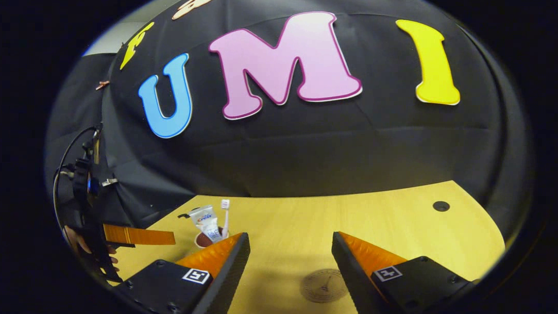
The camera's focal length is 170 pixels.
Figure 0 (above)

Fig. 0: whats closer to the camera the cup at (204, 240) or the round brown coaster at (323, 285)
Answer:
the round brown coaster
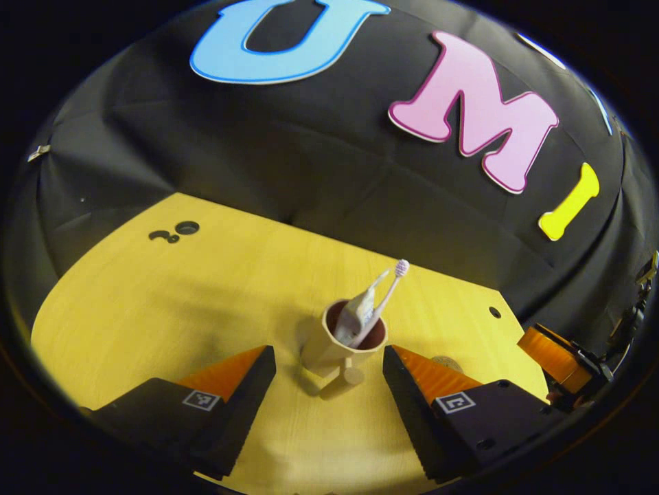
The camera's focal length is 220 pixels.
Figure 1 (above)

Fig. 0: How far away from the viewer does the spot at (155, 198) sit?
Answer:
714 millimetres
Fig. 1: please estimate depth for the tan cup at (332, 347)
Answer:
186 millimetres
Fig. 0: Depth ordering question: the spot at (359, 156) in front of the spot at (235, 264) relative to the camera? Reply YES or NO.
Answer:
NO
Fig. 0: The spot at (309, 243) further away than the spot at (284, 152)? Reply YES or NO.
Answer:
NO
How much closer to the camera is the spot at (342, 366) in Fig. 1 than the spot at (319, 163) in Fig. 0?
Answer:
264 millimetres
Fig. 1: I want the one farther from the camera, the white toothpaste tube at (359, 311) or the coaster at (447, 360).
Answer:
the coaster
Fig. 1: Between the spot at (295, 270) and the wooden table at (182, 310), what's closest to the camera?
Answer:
the wooden table at (182, 310)
